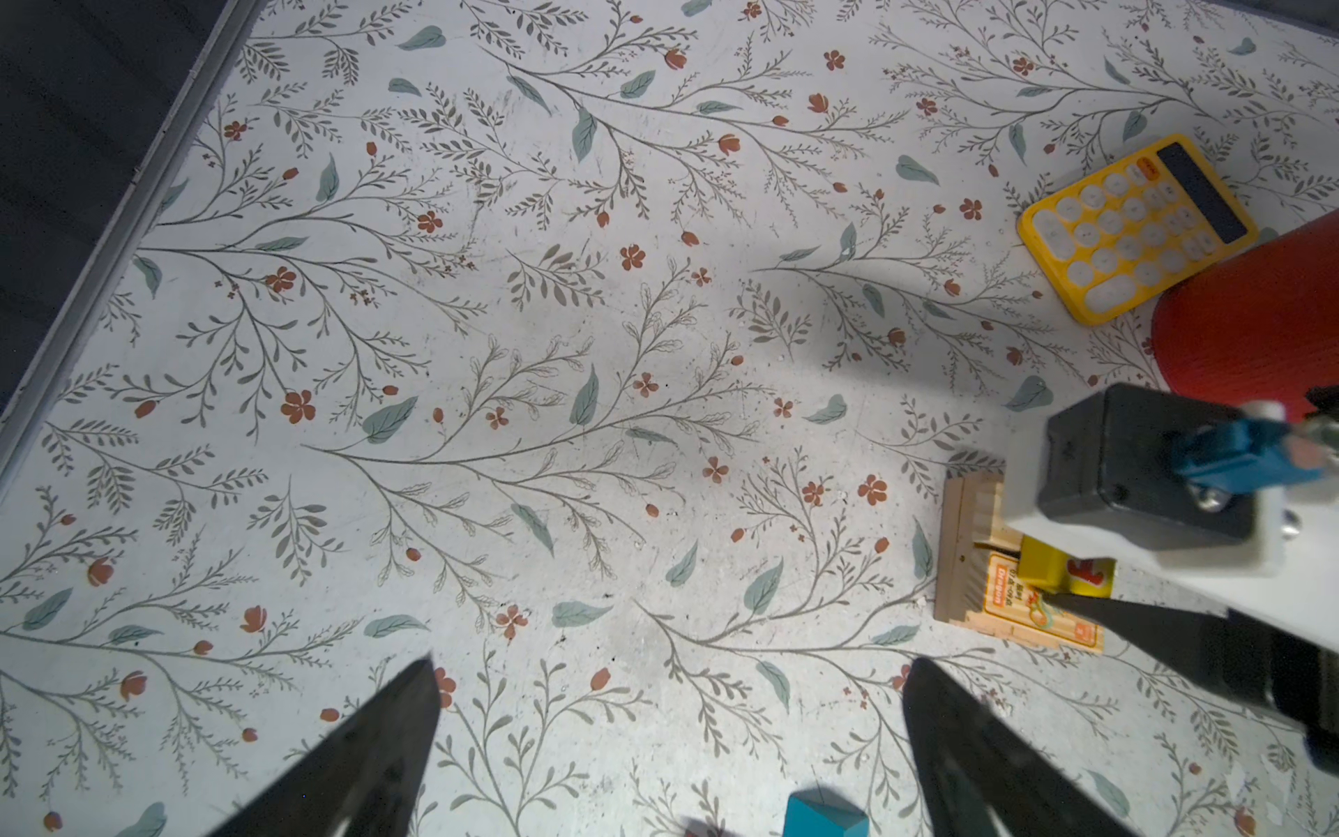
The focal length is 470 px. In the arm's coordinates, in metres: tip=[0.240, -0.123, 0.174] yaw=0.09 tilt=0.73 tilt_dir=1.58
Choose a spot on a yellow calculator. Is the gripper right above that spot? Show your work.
Yellow calculator: pixel (1151, 219)
Going straight down, the gripper lands at: (644, 606)
Error right in the image ≈ 0.335 m
Error up in the image ≈ 0.224 m
Image right, in the arm's axes = (cos(yaw), sin(yaw)) = (cos(0.09), sin(0.09)) = (0.996, 0.090)
Image up, in the arm's axes = (-sin(yaw), cos(yaw)) = (-0.090, 0.996)
Move = error right × image right + error up × image up = 0.335 × (0.996, 0.090) + 0.224 × (-0.090, 0.996) = (0.314, 0.253) m
New position = tip + move = (0.240, -0.123) + (0.314, 0.253) = (0.554, 0.130) m
Length of the move = √(0.314² + 0.253²) = 0.403 m
Lined up (within 0.02 m)? 0.403 ≥ 0.02, so no
